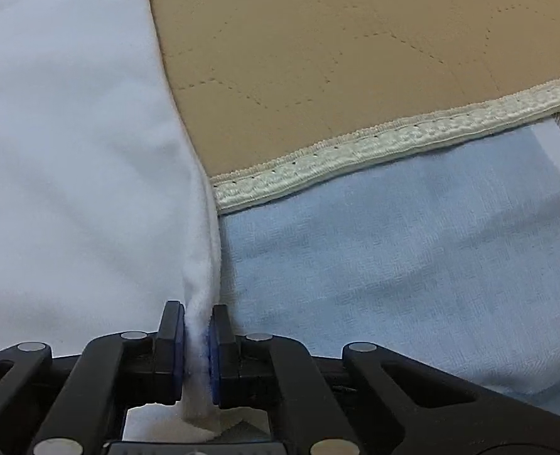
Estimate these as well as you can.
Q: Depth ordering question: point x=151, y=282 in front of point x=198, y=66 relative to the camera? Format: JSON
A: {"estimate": true}
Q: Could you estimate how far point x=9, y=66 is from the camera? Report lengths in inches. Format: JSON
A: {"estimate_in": 8.8}
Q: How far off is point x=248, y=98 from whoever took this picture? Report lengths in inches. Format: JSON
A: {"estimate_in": 8.1}
